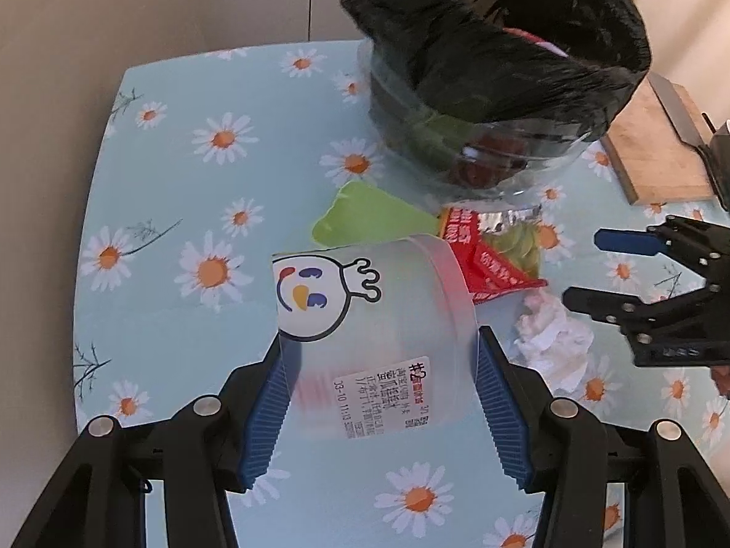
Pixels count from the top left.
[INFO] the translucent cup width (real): 54mm
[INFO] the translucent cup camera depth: 109mm
